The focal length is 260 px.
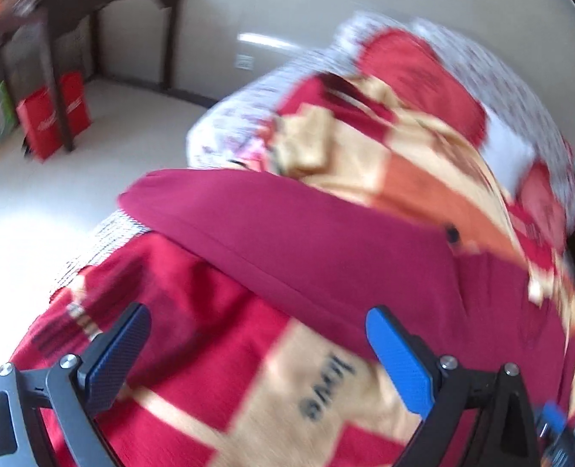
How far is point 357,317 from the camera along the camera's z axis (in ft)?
0.605

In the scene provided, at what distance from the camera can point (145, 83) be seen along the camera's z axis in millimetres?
1337

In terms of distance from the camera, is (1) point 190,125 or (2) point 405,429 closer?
(2) point 405,429

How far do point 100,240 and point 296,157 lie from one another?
0.224m

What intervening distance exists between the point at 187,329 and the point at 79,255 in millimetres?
156

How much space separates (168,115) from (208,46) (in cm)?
46.1

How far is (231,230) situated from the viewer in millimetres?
205

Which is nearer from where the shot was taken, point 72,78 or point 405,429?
point 405,429

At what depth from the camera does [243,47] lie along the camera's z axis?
109.0cm

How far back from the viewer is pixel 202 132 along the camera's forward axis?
40.7cm

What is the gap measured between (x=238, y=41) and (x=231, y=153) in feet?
3.745

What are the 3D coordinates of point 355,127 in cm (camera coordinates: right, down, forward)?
(9.5, -14.2, 32.7)

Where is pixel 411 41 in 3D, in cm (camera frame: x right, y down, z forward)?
(42.2, -60.8, 60.1)

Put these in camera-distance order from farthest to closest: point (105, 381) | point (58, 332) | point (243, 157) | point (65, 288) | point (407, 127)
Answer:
point (407, 127) > point (243, 157) > point (65, 288) > point (58, 332) > point (105, 381)

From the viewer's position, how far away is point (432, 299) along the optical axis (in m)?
0.204

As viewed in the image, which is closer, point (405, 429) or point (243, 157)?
point (405, 429)

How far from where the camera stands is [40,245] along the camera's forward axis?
62.9cm

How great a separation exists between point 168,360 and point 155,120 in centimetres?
137.5

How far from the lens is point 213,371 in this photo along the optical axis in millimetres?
142

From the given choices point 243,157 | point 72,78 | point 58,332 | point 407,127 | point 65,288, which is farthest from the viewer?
point 72,78

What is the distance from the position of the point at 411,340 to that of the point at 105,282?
0.185 m

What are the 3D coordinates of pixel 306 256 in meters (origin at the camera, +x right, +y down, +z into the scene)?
(0.015, 0.018, 0.204)

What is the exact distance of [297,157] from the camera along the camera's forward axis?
27.7 cm
